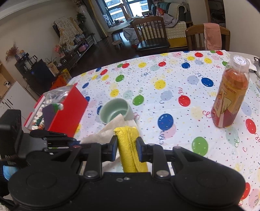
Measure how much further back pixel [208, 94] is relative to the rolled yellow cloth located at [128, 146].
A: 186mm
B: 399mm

A

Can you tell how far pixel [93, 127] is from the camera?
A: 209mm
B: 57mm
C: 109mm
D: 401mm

D

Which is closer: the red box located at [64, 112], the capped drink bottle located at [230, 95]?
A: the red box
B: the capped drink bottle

B

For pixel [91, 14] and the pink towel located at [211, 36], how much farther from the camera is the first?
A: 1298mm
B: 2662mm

B

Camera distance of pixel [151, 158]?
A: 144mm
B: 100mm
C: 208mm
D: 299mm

B

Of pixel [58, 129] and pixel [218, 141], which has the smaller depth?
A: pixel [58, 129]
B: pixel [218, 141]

B

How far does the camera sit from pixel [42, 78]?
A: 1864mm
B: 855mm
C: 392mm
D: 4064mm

A

